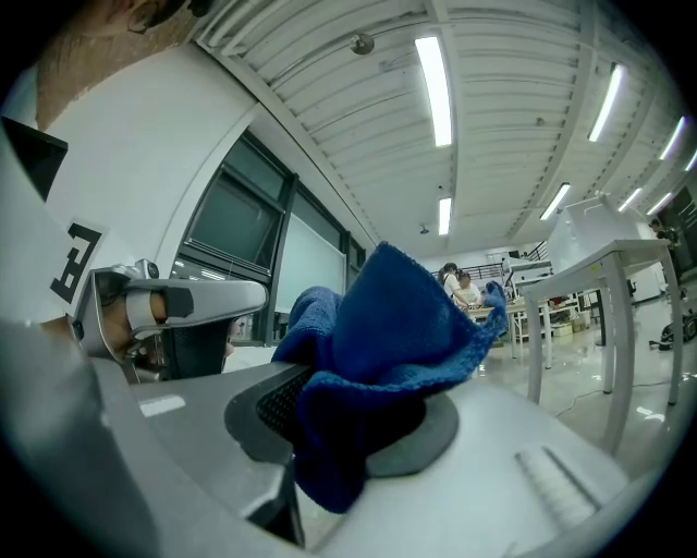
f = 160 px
Query: From where this photo was taken, how far away is pixel [441, 193]?
Result: 247 centimeters
Query: What's the range from the camera to pixel [270, 208]?
Result: 170 centimeters
Query: Checking: how far is pixel [330, 267] from my camera right now?
Result: 272 centimeters
Query: What distance is pixel [347, 219] from the camera at?
Result: 306 centimeters
Query: Checking: how far is pixel [381, 205] from my camera right now?
Result: 292 centimeters
Query: Estimate the distance between the camera and pixel [429, 238].
Result: 384 centimeters
